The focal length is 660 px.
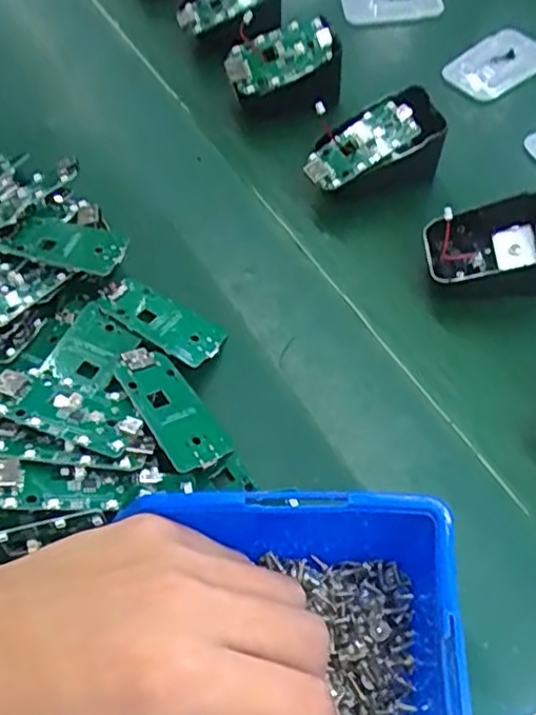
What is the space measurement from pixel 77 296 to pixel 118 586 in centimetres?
18.2

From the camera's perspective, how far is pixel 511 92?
0.426 meters

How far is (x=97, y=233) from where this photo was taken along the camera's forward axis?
1.098 ft

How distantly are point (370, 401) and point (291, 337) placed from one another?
0.051m

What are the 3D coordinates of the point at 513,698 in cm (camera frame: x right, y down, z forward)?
(8.8, 12.3, 23.2)

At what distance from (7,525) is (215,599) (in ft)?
0.345

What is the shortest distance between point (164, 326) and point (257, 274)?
0.061m

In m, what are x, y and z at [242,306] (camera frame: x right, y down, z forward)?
(-0.013, -0.025, 0.337)

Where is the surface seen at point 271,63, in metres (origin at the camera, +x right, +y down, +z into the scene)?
(0.002, -0.175, 0.406)

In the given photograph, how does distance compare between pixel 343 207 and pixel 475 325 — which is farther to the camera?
pixel 343 207

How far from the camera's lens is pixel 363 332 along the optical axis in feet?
1.077

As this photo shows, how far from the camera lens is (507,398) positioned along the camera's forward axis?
310mm

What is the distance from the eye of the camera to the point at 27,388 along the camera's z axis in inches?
11.15

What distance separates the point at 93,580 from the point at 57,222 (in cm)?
21.3

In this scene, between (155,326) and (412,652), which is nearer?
(412,652)

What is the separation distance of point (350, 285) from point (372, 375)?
0.204ft

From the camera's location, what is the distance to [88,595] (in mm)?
189

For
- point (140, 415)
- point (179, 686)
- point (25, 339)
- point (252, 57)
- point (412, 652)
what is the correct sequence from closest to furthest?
1. point (179, 686)
2. point (412, 652)
3. point (140, 415)
4. point (25, 339)
5. point (252, 57)

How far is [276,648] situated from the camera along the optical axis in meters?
0.192

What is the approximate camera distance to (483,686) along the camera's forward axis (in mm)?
235

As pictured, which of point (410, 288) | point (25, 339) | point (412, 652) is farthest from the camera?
point (410, 288)

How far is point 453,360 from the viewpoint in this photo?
32.4 cm

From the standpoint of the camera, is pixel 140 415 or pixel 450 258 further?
pixel 450 258
